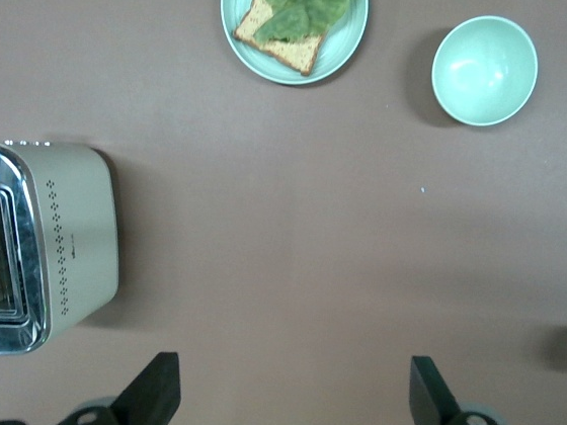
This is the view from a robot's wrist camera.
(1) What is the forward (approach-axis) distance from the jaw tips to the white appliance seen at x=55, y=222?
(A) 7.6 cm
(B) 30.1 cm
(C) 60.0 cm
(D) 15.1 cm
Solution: B
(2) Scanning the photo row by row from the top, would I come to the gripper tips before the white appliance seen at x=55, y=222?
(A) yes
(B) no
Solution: B
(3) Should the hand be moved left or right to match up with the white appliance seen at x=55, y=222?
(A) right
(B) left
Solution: B
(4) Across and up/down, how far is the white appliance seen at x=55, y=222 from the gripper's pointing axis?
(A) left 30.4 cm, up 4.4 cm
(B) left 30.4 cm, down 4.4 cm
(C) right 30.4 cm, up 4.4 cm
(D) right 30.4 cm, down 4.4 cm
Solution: A
